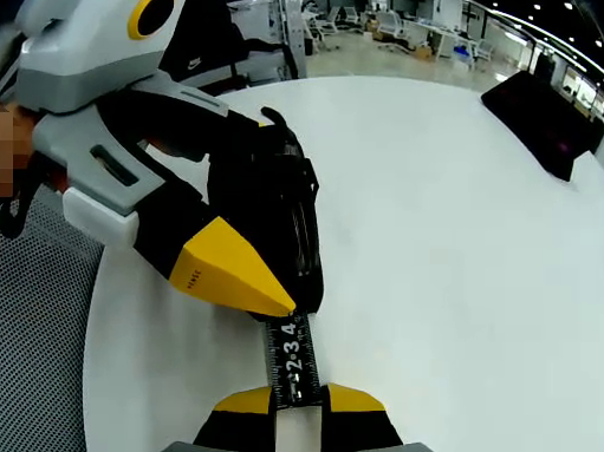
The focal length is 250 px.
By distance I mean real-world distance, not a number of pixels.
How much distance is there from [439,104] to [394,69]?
9.904 feet

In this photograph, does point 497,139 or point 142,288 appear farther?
point 497,139

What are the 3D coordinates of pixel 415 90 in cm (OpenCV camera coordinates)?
(19.1, -24.0, 35.3)

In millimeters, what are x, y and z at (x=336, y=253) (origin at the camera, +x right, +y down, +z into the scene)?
(23, 18, 169)

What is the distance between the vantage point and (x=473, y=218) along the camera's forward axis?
17.9cm

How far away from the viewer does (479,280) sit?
14.6 cm

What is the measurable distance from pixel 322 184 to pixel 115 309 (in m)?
0.204

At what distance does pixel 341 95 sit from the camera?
334mm

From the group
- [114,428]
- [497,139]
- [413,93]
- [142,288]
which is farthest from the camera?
[413,93]

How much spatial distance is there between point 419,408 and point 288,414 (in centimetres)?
7.5

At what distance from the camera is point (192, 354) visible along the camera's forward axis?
0.432 feet

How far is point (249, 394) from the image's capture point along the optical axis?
81 mm

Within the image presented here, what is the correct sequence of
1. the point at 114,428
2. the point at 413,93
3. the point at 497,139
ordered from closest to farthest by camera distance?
the point at 114,428, the point at 497,139, the point at 413,93

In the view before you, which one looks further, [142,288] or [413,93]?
[413,93]

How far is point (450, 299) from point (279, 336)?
0.115 m

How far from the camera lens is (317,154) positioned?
0.778 ft

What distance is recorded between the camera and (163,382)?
0.390ft

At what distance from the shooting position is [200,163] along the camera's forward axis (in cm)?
25.9

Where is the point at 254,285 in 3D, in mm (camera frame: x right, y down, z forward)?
(-18, 22, 91)

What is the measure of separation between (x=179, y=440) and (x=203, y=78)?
1033 mm

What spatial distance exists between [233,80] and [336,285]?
3.177 ft

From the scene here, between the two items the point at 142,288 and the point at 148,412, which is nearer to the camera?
the point at 148,412

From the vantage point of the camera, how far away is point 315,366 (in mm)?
104
